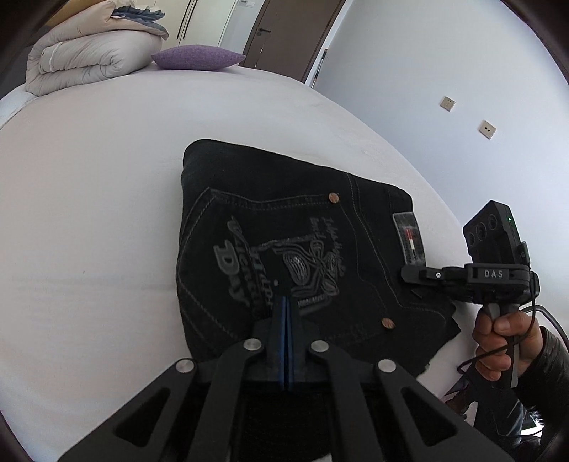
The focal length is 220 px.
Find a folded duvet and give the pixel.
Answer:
[89,57]

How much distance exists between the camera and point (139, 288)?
132mm

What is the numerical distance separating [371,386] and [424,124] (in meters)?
1.734

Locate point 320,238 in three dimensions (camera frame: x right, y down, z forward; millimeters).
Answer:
(30, -6, 188)

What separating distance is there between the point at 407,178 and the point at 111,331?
1.973 ft

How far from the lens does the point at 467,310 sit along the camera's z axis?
9.37 inches

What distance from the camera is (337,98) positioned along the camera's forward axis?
199.7 centimetres

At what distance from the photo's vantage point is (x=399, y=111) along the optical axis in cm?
133.8

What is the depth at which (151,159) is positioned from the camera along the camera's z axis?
0.727 feet

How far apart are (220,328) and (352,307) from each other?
10.3 centimetres

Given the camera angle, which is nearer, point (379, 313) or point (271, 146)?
point (379, 313)

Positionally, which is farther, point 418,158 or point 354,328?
point 418,158

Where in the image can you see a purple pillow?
(199, 57)

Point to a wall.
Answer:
[445, 71]

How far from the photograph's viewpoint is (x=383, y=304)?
177 mm

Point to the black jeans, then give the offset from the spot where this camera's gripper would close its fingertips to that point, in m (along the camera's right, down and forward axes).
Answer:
[285,227], offset (0.000, -0.049, 0.050)

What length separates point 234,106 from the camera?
1.366ft

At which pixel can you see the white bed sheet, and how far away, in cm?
(107,213), 15.5 cm

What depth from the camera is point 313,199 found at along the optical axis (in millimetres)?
207

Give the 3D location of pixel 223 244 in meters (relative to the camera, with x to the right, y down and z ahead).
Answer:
(-0.041, -0.001, 0.143)

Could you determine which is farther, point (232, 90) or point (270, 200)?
point (232, 90)

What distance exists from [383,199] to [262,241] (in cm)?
16.1
